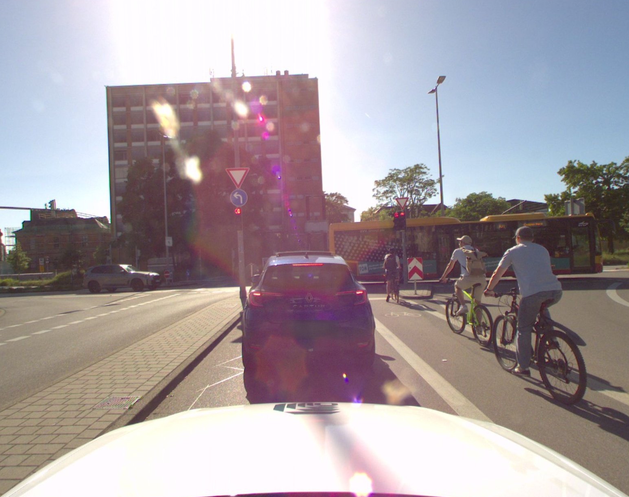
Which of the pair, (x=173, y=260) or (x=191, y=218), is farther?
(x=173, y=260)

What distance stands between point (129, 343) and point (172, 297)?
10.1 metres

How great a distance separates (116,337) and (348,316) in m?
5.32

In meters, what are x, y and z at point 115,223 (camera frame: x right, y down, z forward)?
(-40.21, -4.84, 77.85)

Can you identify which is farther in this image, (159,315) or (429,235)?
(429,235)

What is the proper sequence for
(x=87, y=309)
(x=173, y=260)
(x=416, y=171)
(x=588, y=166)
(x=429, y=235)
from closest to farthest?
(x=87, y=309)
(x=429, y=235)
(x=588, y=166)
(x=173, y=260)
(x=416, y=171)

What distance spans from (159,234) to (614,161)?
56861mm

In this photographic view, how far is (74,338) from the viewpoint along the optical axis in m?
8.05

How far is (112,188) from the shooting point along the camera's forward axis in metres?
77.9

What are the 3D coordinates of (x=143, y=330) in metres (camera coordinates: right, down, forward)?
(-3.74, 1.75, 8.41)

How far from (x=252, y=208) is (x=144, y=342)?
50.0m

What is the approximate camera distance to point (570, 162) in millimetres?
46866

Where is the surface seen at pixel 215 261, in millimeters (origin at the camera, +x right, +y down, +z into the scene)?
(-13283, 1732, 51699)

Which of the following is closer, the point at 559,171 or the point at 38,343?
the point at 38,343

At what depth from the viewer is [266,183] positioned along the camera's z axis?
184ft

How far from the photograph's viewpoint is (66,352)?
6.68 m

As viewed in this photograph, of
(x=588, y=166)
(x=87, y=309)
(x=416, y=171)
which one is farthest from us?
(x=416, y=171)

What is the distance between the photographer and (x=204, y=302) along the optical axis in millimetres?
13726

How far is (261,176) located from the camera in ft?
181

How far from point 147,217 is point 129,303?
3698 cm

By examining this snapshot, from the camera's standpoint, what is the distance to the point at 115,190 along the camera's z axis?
78133 mm

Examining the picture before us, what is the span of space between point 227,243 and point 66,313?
38.7m

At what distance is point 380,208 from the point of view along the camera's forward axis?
71.0 metres
